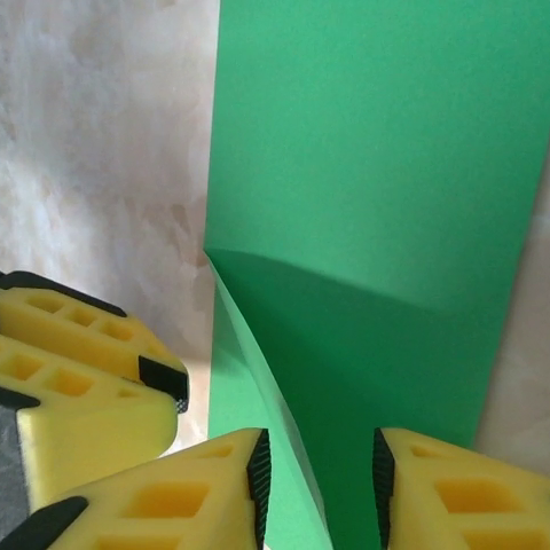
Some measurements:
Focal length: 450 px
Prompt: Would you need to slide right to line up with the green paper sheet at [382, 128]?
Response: Yes.

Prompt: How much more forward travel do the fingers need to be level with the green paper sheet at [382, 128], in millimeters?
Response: Approximately 37 mm.

